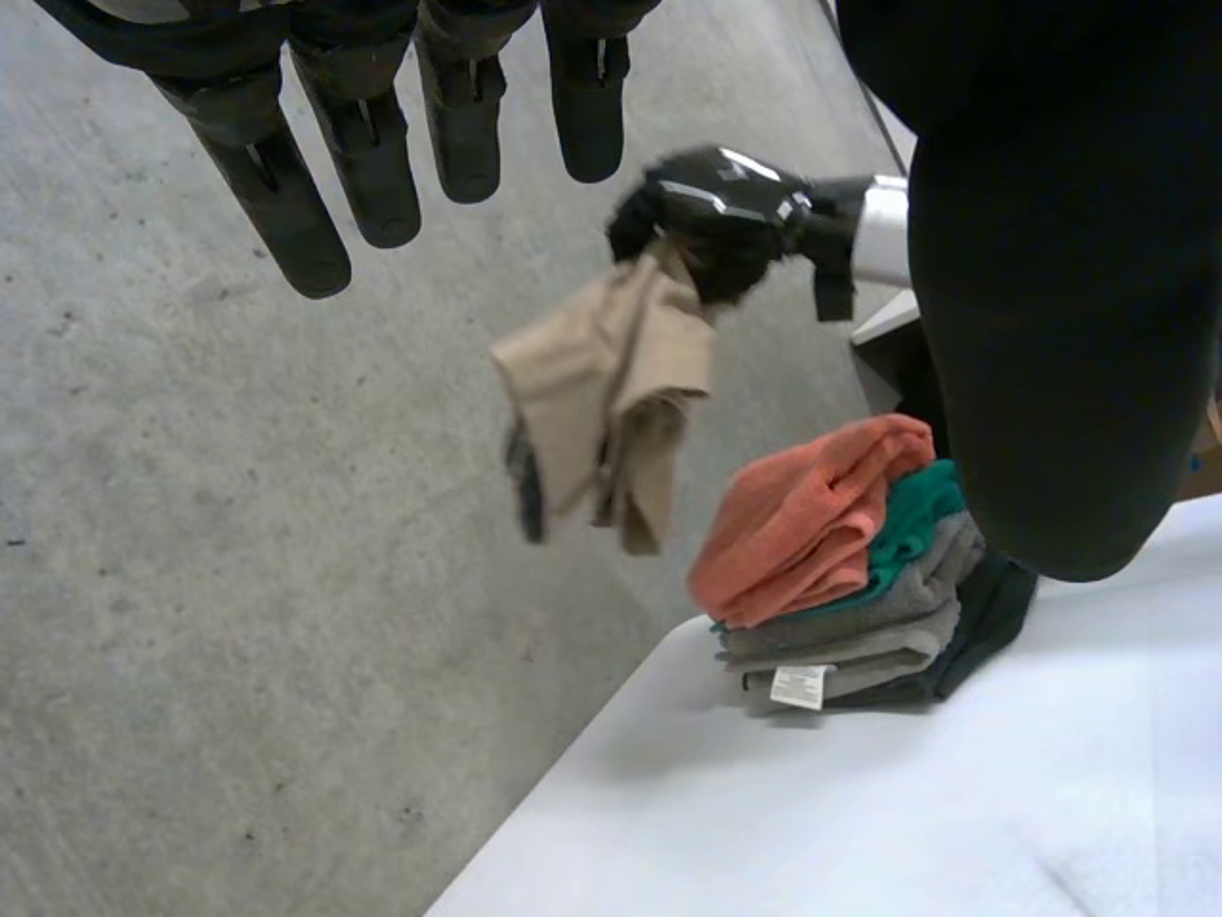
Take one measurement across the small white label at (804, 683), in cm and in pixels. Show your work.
Physical size: about 3.9 cm
Edge pixels: (776, 676), (824, 688)
Size in the image = sqrt((824 - 776)^2 + (688 - 676)^2) = 49 px
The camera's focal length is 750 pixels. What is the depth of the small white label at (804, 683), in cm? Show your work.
Depth = focal length * physical size / size in the image = 750 * 3.9 / 49 = 59.7 cm
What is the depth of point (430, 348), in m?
0.841
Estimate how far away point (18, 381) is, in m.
0.550
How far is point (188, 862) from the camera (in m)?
0.536
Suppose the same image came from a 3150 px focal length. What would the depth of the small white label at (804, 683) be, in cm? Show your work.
Depth = focal length * physical size / size in the image = 3150 * 3.9 / 49 = 250.7 cm
